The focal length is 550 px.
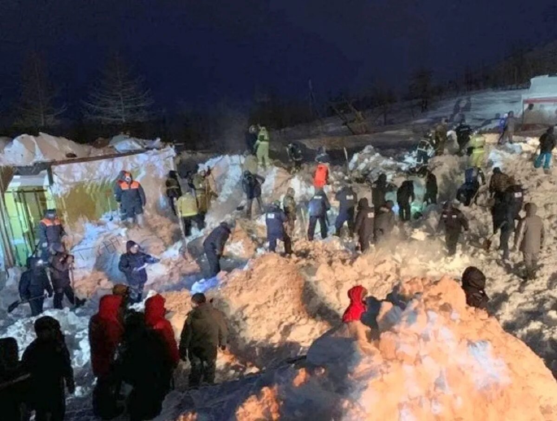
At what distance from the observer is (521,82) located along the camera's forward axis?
56.2 meters

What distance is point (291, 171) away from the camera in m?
17.1

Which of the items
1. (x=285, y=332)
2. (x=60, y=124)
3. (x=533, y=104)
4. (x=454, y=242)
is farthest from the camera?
(x=60, y=124)

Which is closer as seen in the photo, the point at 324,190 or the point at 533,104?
the point at 324,190

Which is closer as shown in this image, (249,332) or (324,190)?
(249,332)

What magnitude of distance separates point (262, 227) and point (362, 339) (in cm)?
935

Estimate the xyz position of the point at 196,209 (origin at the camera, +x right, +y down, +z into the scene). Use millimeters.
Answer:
(-2026, -29, 13625)

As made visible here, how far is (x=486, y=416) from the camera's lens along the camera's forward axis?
16.3 ft

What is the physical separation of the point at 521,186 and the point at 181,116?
1693 inches

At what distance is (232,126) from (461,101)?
18.1 m

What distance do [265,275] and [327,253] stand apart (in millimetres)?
1969

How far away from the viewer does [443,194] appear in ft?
49.6

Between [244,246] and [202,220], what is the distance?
207cm

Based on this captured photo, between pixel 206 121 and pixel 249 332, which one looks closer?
pixel 249 332

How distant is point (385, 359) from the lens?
16.3 ft

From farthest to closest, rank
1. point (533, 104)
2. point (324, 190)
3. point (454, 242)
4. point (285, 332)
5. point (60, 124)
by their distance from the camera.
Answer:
point (60, 124) → point (533, 104) → point (324, 190) → point (454, 242) → point (285, 332)

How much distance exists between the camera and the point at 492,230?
40.4 feet

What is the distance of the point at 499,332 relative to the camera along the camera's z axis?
5.93 metres

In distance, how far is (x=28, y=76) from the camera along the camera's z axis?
40.4 meters

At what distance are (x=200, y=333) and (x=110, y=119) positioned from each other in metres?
39.2

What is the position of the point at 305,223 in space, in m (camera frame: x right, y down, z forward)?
(0.70, 0.34, 14.35)

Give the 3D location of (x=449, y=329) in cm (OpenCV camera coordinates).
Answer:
(161, 112, 523)

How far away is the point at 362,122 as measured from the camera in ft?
103
